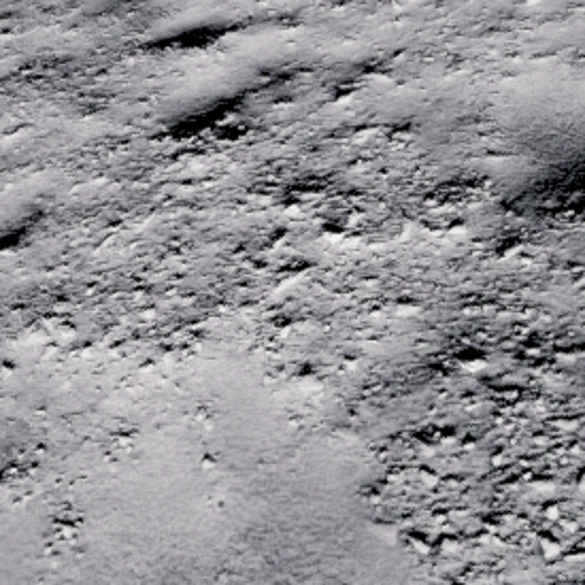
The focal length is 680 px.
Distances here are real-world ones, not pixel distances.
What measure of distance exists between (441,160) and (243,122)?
4.01ft

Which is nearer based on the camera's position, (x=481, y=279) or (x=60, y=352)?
(x=481, y=279)

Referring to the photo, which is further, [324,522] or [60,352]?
[60,352]

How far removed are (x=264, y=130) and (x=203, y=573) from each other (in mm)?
2315

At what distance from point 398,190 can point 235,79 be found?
1542 mm

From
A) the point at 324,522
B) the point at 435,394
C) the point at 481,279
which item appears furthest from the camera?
the point at 481,279

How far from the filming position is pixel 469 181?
3260 millimetres

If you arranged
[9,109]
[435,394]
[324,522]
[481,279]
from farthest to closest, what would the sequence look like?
[9,109] → [481,279] → [435,394] → [324,522]

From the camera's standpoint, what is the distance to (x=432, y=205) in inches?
127

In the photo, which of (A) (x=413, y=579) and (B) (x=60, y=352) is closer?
(A) (x=413, y=579)

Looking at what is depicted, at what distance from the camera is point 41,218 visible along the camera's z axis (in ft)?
12.6

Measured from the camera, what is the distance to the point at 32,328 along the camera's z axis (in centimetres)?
334

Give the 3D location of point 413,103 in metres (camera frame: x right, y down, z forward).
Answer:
(0.66, -1.06, 3.69)

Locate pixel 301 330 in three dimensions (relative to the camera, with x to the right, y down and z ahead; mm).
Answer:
(25, 137, 2978)

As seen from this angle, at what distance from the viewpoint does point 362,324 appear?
293 cm

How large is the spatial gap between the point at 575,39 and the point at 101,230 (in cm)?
281

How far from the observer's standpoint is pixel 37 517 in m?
2.74

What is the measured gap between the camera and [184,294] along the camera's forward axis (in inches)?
128

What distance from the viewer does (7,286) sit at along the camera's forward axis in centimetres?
356

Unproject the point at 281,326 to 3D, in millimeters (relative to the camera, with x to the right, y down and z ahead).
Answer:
(-57, 122, 3013)

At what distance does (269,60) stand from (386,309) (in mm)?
2136

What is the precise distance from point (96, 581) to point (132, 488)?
1.07 feet

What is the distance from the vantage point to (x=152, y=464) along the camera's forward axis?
2767 mm
